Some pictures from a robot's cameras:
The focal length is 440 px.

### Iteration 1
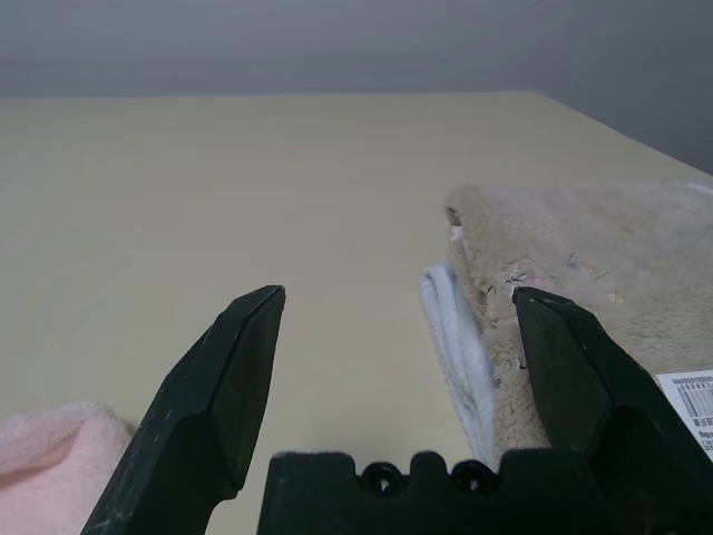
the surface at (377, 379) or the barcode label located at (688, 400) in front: the barcode label located at (688, 400)

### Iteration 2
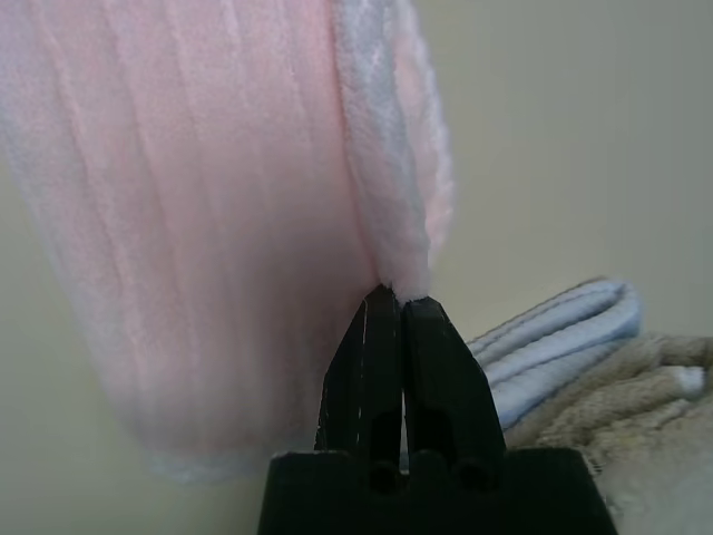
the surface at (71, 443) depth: 0.122 m
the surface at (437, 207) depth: 0.153 m
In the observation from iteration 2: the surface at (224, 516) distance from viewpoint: 0.149 m
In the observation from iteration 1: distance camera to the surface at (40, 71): 0.756 m
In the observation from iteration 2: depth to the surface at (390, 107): 0.129 m
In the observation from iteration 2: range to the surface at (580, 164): 0.205 m
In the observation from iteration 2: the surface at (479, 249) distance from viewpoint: 0.184 m
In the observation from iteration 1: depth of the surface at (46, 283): 0.289 m
